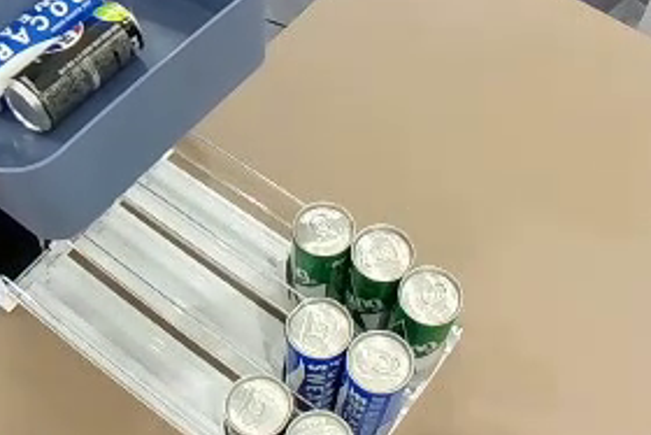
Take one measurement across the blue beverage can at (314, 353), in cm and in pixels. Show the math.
True size ≈ 4.4 cm
Edge pixels: (287, 352), (345, 355)
Size in the image = √((345 − 287)² + (355 − 352)²) = 58 px
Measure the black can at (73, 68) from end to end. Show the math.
True size ≈ 12.5 cm
Edge pixels: (16, 118), (133, 18)
Size in the image = √((133 − 16)² + (118 − 18)²) = 154 px
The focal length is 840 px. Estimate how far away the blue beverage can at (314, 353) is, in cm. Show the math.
Depth = focal length × true size ÷ size in the image = 840 × 4.4 ÷ 58 = 63.7 cm
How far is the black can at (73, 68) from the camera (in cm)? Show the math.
Depth = focal length × true size ÷ size in the image = 840 × 12.5 ÷ 154 = 68.2 cm
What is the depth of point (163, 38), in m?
0.729
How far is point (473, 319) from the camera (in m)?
0.792
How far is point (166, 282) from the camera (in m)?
0.810
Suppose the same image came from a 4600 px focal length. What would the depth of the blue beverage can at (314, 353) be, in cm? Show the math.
Depth = focal length × true size ÷ size in the image = 4600 × 4.4 ÷ 58 = 349.0 cm
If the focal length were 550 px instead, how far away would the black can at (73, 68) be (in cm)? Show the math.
Depth = focal length × true size ÷ size in the image = 550 × 12.5 ÷ 154 = 44.6 cm
